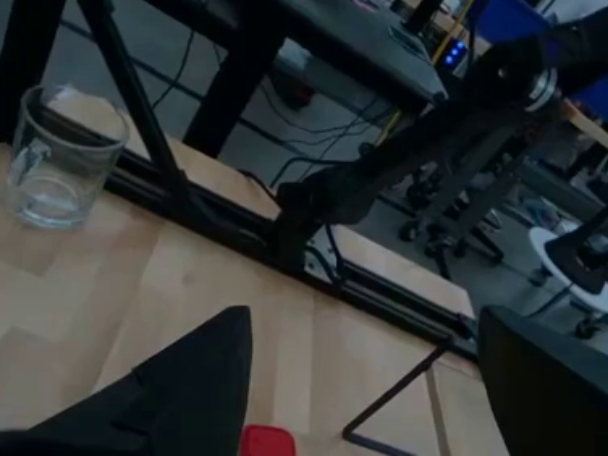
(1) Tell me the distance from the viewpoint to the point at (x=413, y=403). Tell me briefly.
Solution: 66.4 cm from the camera.
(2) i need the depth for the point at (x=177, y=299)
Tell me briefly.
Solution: Close to 58.4 cm.
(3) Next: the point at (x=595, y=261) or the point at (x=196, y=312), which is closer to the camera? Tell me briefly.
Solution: Looks like the point at (x=196, y=312).
